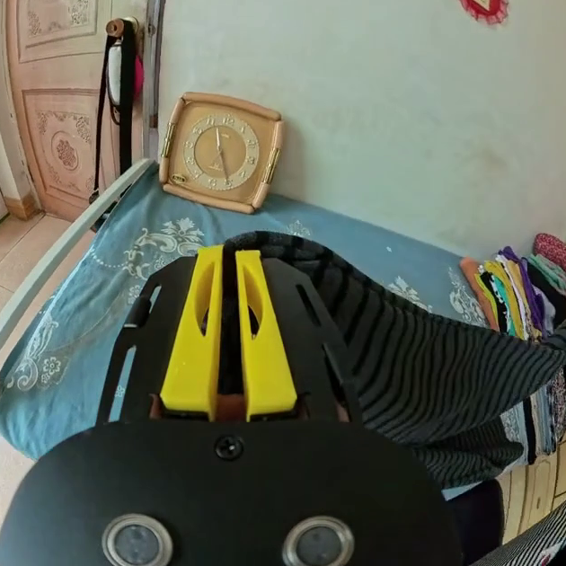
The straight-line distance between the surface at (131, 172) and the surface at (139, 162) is 8.6 cm.
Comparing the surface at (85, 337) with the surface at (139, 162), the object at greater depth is the surface at (139, 162).
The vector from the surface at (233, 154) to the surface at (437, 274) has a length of 107.9 cm.
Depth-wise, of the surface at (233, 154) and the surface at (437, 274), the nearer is the surface at (233, 154).
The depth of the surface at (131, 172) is 74.0 cm.
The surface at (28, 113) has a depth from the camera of 70.8 cm.
